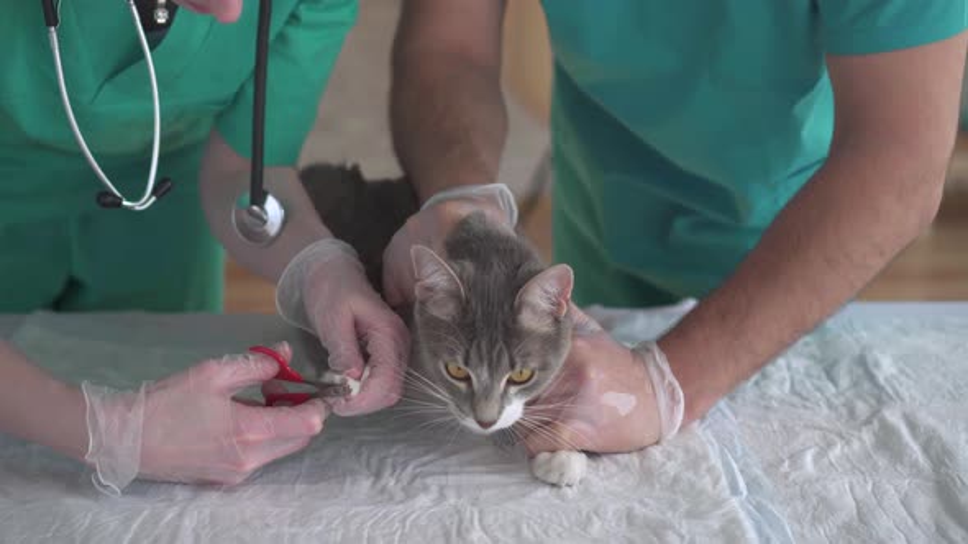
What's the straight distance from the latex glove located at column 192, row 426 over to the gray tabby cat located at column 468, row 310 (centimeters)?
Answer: approx. 20.6 cm
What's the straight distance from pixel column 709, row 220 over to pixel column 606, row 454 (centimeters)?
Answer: approx. 28.8 cm
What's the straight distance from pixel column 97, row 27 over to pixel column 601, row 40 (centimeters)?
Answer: approx. 38.7 cm
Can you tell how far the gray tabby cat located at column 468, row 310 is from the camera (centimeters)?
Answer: approx. 103.3 cm
